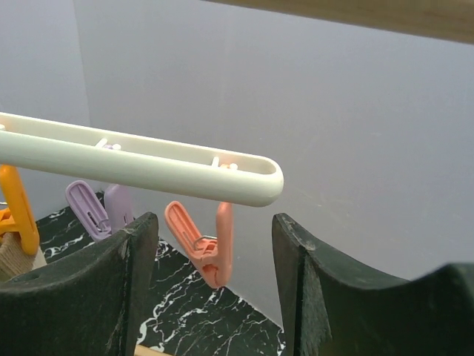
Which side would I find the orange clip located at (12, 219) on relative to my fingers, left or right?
left
